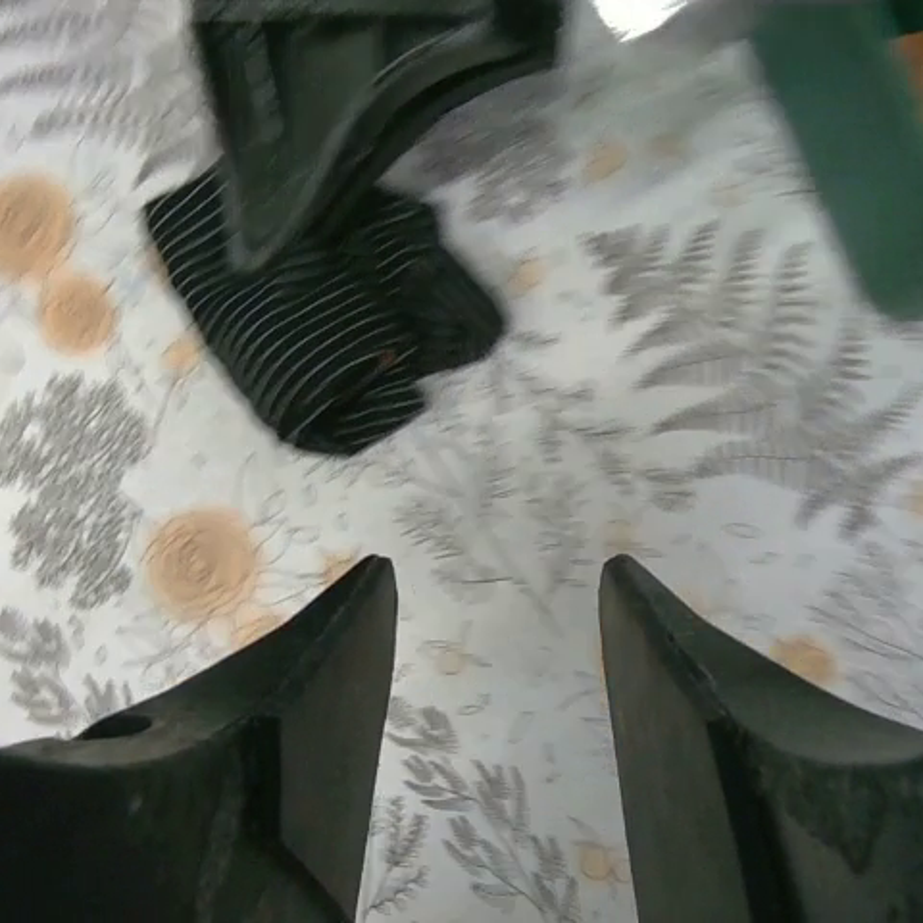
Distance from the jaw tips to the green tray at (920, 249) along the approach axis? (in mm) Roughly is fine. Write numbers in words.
One hundred sixty-two millimetres.
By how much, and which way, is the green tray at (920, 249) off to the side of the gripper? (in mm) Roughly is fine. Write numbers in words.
Right by one hundred forty-six millimetres.
